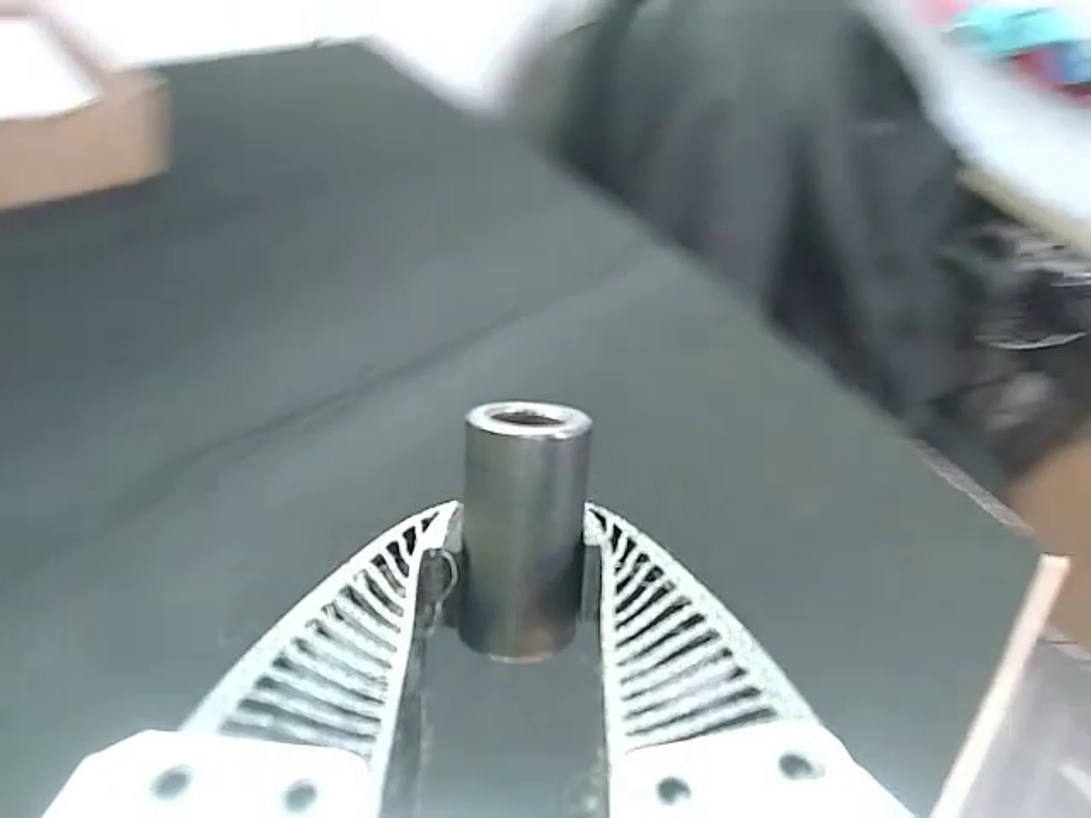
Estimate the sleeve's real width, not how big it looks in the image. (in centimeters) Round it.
Around 2 cm
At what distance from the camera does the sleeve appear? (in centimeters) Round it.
Around 12 cm
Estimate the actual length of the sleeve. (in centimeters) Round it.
Around 4 cm
